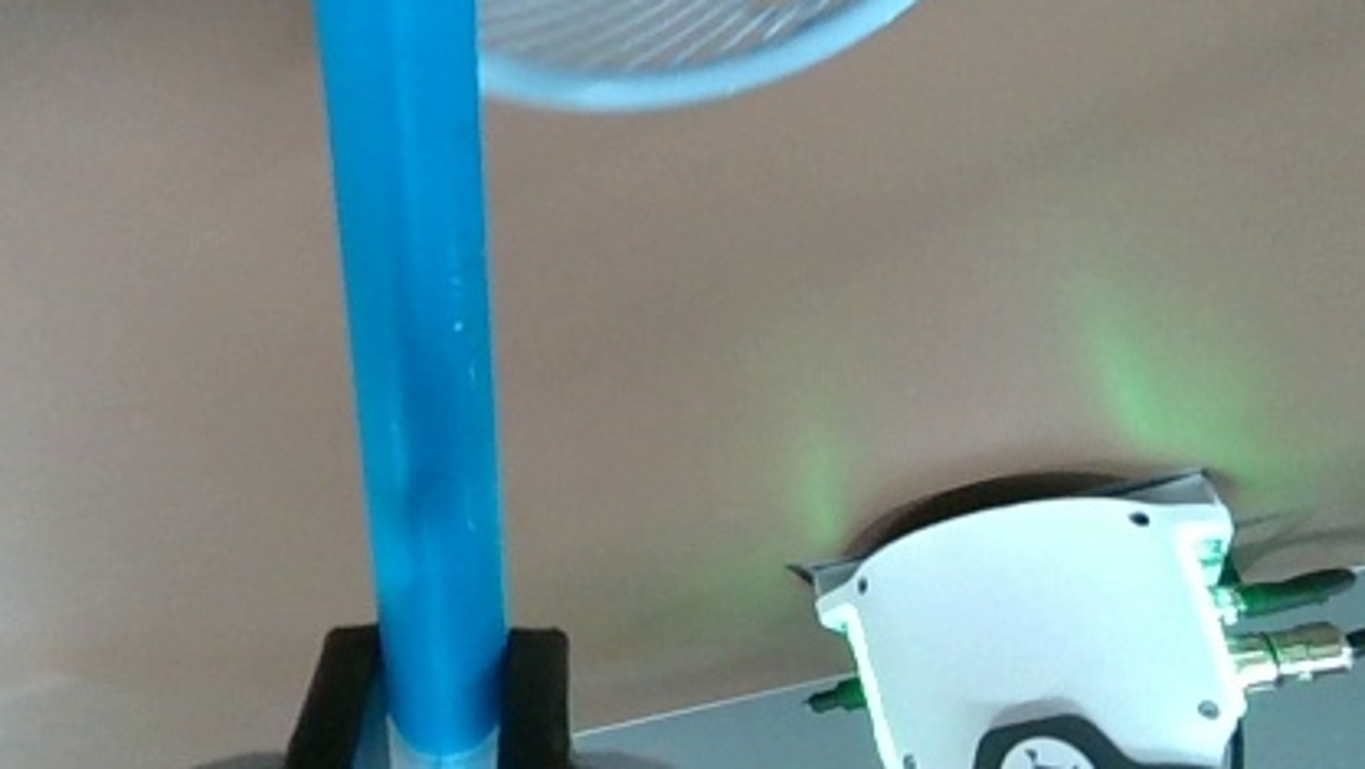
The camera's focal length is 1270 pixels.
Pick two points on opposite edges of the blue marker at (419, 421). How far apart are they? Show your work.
Real size ≈ 1.4 cm
Endpoints: (360, 425), (491, 418)
Size in pixels = √((491 − 360)² + (425 − 418)²) = 131 px
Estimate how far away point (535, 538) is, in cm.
56.0
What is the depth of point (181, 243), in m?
0.368
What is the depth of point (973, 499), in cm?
55.2
